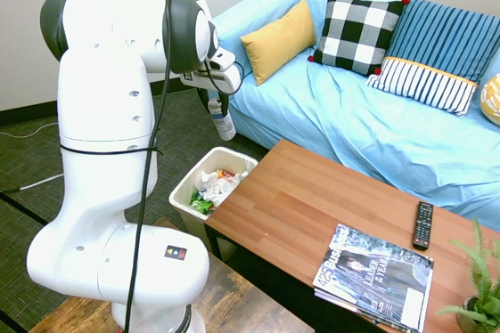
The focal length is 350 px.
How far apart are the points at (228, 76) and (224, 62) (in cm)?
3.7
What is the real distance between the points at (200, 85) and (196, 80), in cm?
1.9
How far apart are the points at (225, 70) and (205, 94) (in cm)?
15.2
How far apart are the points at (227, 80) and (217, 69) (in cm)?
4.2
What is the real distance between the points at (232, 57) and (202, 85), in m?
0.135
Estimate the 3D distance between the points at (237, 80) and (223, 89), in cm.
5.2
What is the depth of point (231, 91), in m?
0.995
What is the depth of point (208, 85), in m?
1.025
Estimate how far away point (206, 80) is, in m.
1.015
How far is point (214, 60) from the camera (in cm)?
93.6
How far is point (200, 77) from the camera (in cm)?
101.5
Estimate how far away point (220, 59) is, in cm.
94.4
